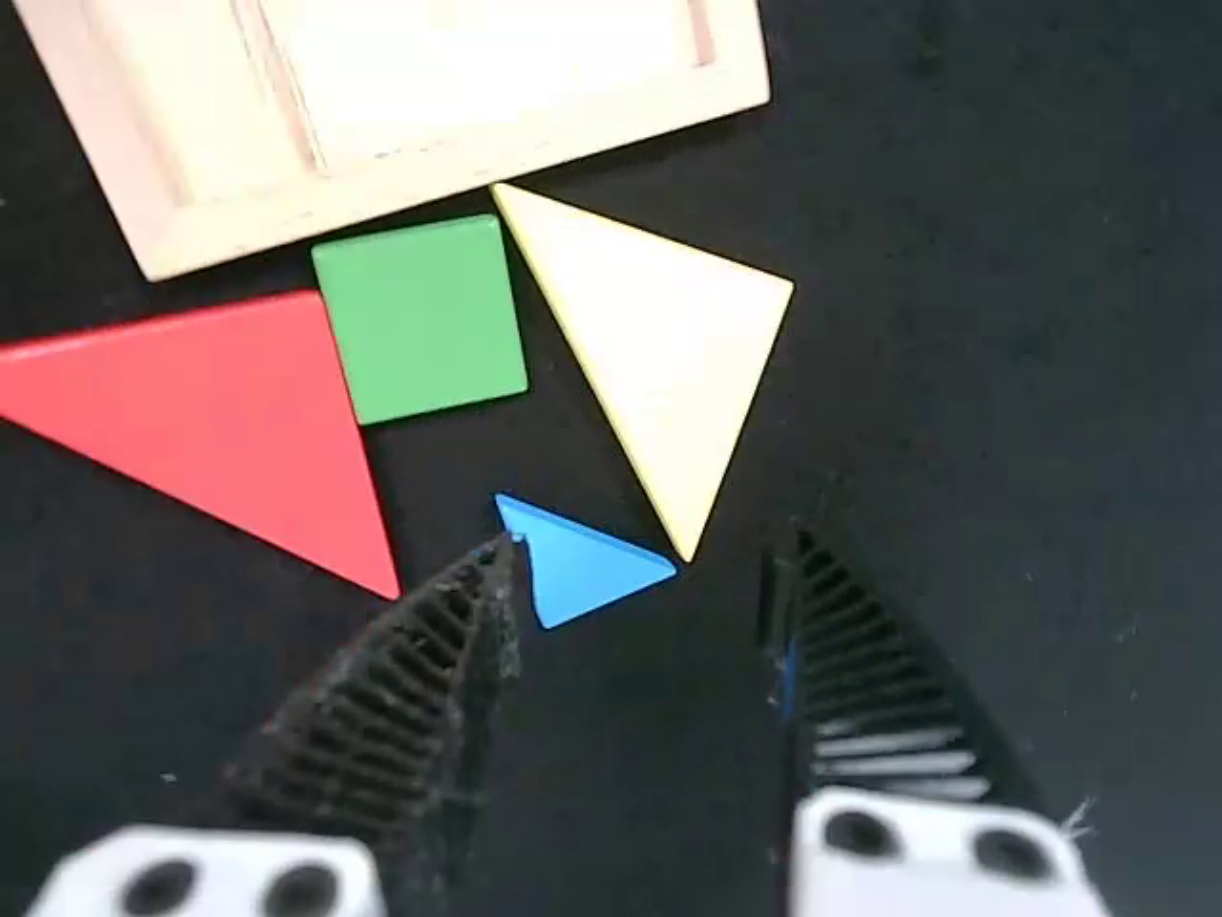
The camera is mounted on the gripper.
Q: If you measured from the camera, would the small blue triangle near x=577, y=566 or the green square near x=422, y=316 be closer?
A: the green square
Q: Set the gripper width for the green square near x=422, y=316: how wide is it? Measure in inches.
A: Somewhere near 1.4 in.
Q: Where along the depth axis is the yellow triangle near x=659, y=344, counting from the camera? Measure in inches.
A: Close to 7.4 in.
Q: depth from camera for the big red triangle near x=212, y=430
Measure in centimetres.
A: It's roughly 16.6 cm from the lens.
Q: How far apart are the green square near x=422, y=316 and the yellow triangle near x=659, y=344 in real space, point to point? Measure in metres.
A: Estimated: 0.051 m.
